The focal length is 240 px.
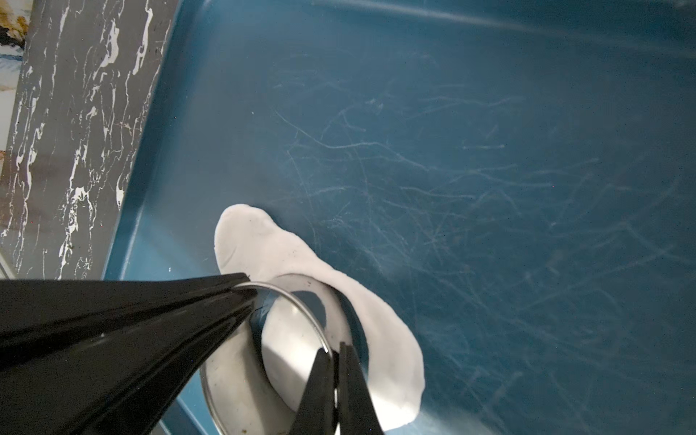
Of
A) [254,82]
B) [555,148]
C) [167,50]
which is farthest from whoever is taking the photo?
[167,50]

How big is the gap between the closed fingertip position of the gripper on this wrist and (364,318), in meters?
0.02

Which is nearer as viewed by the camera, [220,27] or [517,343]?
[517,343]

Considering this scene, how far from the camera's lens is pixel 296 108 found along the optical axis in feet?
0.40

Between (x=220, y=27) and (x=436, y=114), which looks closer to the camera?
(x=436, y=114)

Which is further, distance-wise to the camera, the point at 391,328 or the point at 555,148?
the point at 391,328

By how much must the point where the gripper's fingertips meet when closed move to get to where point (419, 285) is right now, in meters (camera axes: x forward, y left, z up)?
(0.001, -0.032, 0.027)

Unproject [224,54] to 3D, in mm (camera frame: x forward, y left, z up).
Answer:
(143, 66, 91)

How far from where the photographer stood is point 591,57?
0.248 feet

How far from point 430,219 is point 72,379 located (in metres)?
0.12

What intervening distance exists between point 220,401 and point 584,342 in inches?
5.78

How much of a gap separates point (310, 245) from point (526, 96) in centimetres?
9.9

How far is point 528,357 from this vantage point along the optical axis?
8.2cm

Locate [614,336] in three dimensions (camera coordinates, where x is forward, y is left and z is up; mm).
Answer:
(74, -84, -33)

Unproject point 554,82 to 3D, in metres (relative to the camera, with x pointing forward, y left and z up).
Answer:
(0.079, -0.071, 0.042)

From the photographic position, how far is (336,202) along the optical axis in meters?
0.11

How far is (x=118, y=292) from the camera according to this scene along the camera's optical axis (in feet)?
0.28

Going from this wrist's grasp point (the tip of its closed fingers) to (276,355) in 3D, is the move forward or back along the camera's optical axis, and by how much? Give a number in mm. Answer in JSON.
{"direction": "forward", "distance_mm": 34}

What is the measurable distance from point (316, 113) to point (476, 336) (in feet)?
0.36

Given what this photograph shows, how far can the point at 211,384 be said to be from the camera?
119 mm

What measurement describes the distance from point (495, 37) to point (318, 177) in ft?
0.27

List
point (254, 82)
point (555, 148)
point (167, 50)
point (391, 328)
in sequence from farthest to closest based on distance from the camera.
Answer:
point (167, 50), point (254, 82), point (391, 328), point (555, 148)

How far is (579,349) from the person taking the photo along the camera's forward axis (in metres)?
0.08

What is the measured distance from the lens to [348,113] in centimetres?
10.9

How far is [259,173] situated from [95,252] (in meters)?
0.19

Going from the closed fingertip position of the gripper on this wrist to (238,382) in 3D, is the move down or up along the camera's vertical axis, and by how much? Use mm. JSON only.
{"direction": "down", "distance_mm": 27}

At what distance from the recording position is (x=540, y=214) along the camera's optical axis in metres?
0.08
